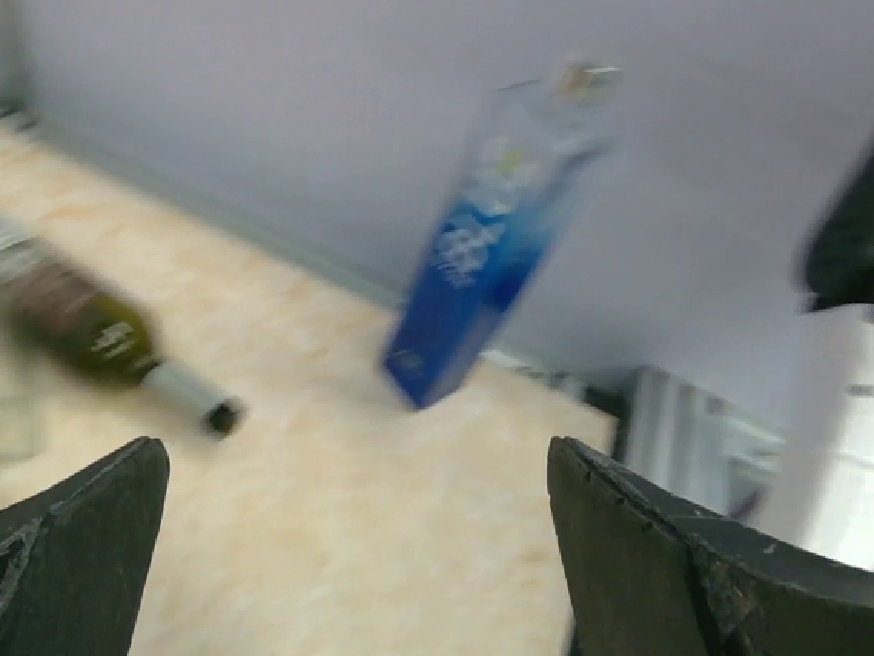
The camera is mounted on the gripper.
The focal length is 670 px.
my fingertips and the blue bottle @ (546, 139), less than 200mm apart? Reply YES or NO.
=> NO
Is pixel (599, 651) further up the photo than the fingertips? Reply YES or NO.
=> NO
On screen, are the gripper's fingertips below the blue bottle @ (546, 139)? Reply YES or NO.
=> YES
